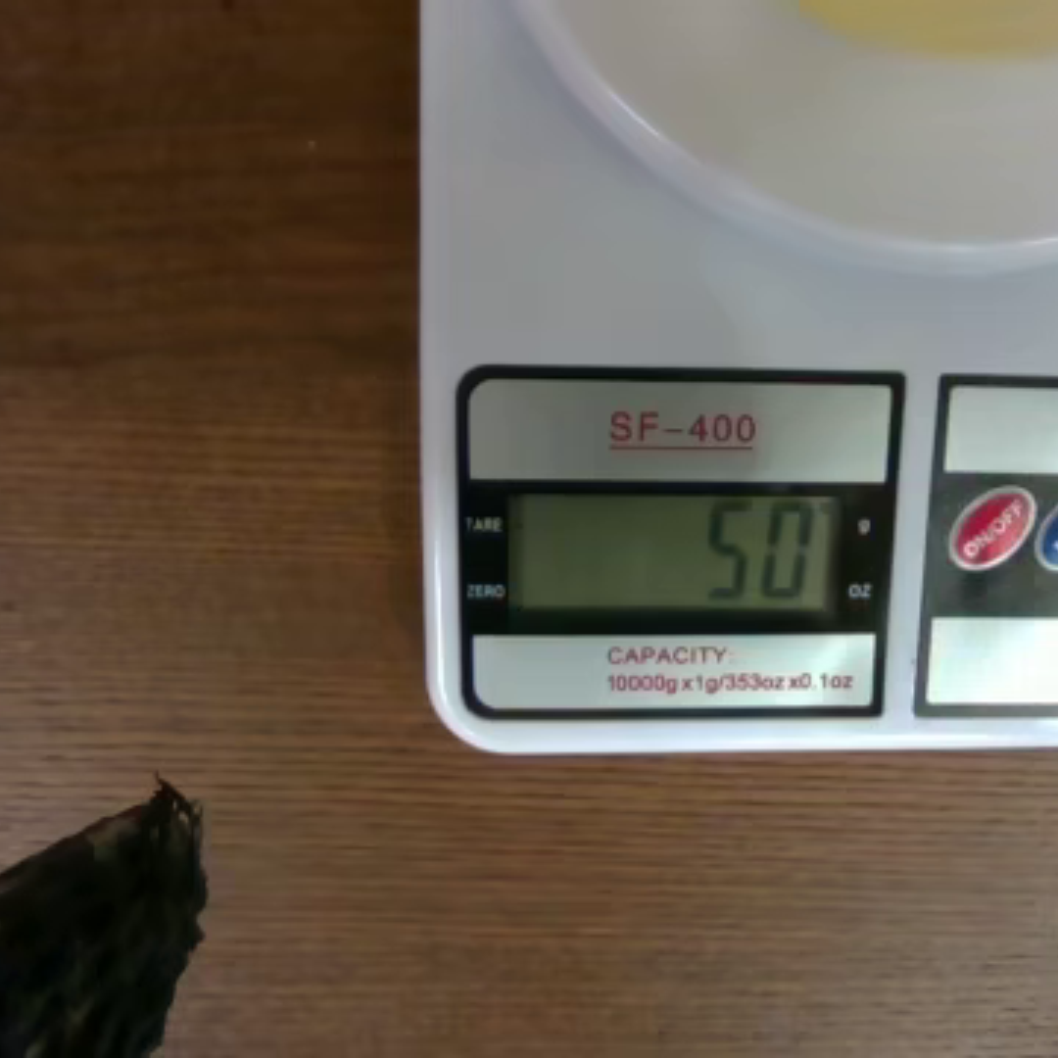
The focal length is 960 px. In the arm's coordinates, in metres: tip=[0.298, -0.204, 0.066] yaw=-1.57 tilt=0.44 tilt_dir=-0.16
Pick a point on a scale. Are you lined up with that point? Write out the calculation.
Scale: pixel (903, 312)
Spot straight below the gripper: (626, 727)
Error right in the picture ≈ 0.042 m
Error up in the picture ≈ 0.066 m
Picture right, in the arm's axes = (cos(yaw), sin(yaw)) = (cos(-1.57), sin(-1.57)) = (0.001, -1.000)
Picture up, in the arm's axes = (-sin(yaw), cos(yaw)) = (1.000, 0.001)
Move = error right × picture right + error up × picture up = 0.042 × (0.001, -1.000) + 0.066 × (1.000, 0.001) = (0.066, -0.042) m
Target = tip + move = (0.298, -0.204) + (0.066, -0.042) = (0.364, -0.246) m
Distance to move = √(0.066² + (-0.042)²) = 0.078 m
Lined up (within 0.02 m)? 0.078 ≥ 0.02, so no
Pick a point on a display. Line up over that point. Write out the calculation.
Display: pixel (609, 553)
Spot straight below the gripper: (626, 727)
Error right in the picture ≈ -0.003 m
Error up in the picture ≈ 0.029 m
Picture right, in the arm's axes = (cos(yaw), sin(yaw)) = (cos(-1.57), sin(-1.57)) = (0.001, -1.000)
Picture up, in the arm's axes = (-sin(yaw), cos(yaw)) = (1.000, 0.001)
Move = error right × picture right + error up × picture up = -0.003 × (0.001, -1.000) + 0.029 × (1.000, 0.001) = (0.029, 0.003) m
Target = tip + move = (0.298, -0.204) + (0.029, 0.003) = (0.327, -0.201) m
Distance to move = √(0.029² + 0.003²) = 0.029 m
Lined up before the move (within 0.02 m)? 0.029 ≥ 0.02, so no
